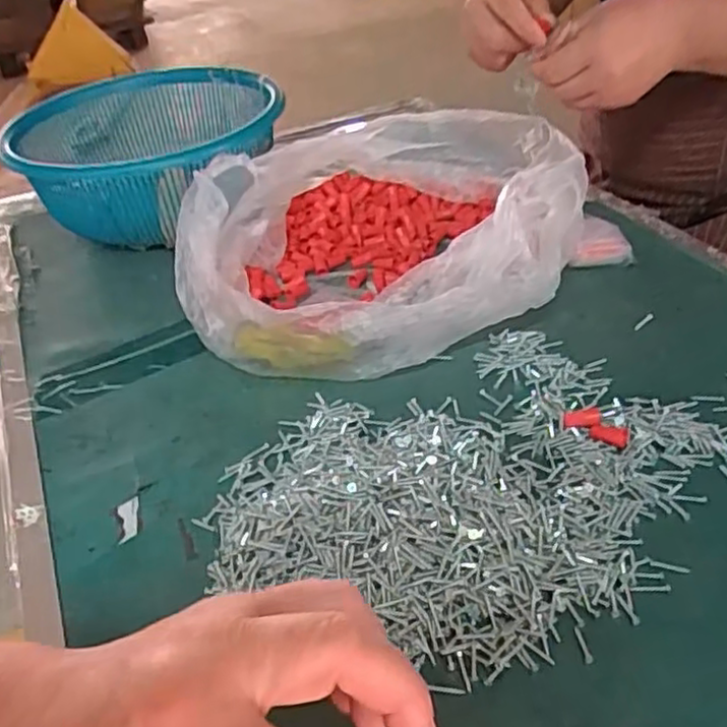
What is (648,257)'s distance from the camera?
2.110 ft

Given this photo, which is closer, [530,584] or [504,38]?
[530,584]

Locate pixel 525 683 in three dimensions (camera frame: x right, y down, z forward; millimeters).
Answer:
(78, 155, 335)

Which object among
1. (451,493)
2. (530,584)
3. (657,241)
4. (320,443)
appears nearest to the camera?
(530,584)

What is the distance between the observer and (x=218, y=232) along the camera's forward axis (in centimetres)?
63.4

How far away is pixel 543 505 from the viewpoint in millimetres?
415

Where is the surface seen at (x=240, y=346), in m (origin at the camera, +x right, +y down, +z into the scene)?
(-0.096, -0.013, 0.557)

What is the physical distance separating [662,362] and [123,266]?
1.701ft

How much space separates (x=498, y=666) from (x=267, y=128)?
1.952ft

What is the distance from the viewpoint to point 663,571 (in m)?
0.376

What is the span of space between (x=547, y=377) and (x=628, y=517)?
0.137 meters

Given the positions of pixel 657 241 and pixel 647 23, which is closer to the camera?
pixel 647 23

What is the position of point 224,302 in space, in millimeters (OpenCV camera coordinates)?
(-104, -45, 538)

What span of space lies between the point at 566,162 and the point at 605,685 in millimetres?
437

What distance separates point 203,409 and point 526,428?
0.238 meters

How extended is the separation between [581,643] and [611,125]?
2.105 feet

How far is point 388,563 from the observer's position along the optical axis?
37.8cm

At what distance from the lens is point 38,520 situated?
0.457m

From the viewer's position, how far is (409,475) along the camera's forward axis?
16.62 inches

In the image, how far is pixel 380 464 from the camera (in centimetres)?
43.8

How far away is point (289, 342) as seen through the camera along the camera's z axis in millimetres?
535

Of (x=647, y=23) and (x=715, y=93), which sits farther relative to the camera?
(x=715, y=93)

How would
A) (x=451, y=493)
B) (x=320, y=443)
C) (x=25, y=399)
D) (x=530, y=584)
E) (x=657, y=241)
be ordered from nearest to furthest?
(x=530, y=584) < (x=451, y=493) < (x=320, y=443) < (x=25, y=399) < (x=657, y=241)
